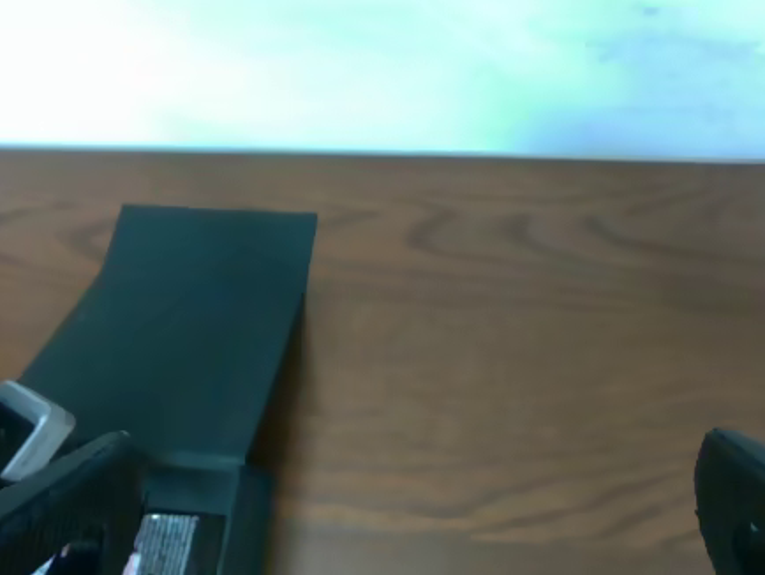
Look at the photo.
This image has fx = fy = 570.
Prompt: Please say whether the lid lies to the right of the robot's hand.
Response: No

